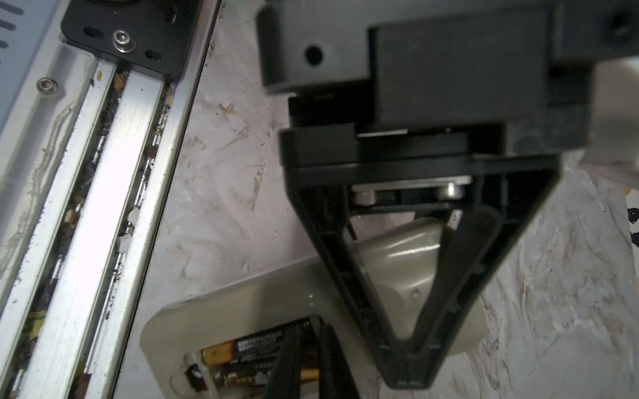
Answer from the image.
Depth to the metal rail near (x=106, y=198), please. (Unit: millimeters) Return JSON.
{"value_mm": 170}
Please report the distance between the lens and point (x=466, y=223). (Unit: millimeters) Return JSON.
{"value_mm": 83}
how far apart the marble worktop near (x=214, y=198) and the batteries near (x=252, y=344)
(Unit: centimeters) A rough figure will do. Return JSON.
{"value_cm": 12}
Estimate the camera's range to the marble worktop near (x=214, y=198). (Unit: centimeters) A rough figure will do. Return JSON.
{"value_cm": 20}
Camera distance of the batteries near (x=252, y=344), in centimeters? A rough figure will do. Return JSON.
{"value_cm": 10}
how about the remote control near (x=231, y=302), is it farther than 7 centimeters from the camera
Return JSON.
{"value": true}
